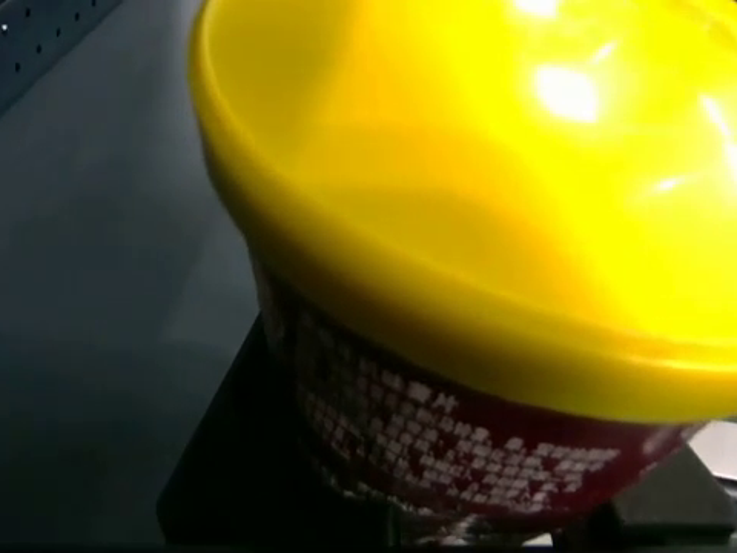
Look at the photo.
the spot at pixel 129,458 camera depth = 20.9 cm
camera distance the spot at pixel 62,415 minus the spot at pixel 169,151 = -11.7 cm
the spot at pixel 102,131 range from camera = 33.6 cm
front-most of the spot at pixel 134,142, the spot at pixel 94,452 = The spot at pixel 94,452
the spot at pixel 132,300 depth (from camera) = 25.5 cm
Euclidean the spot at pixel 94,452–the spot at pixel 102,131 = 22.1 cm
